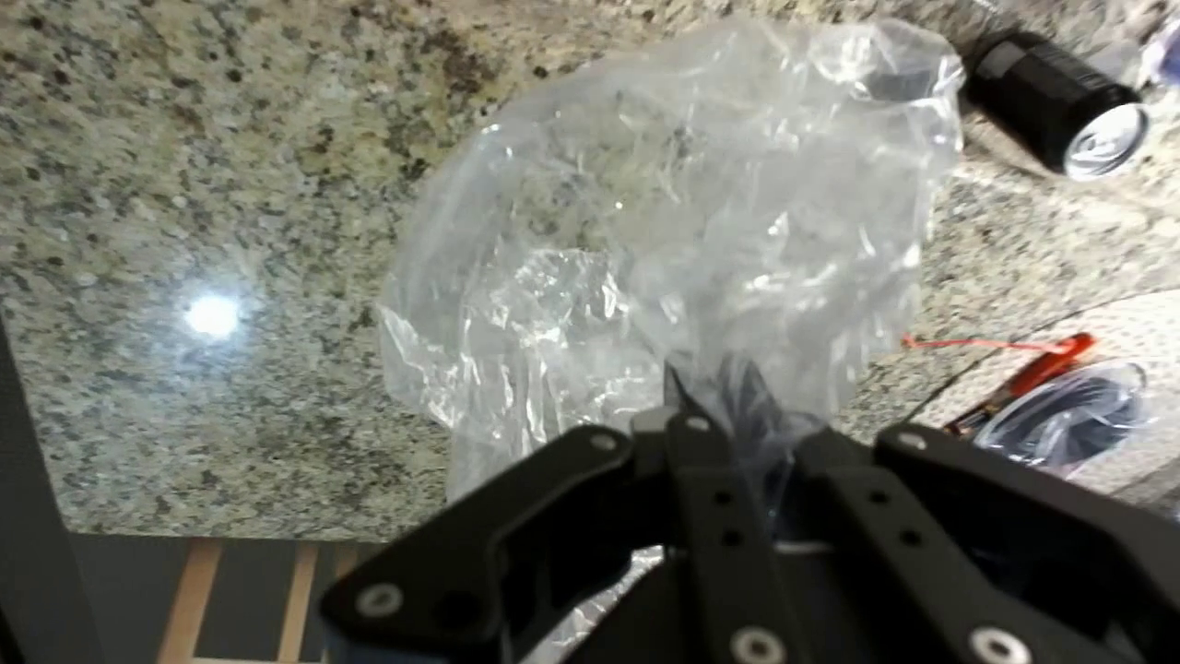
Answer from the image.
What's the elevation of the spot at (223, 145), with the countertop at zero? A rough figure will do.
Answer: 0 cm
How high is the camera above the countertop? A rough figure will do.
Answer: 36 cm
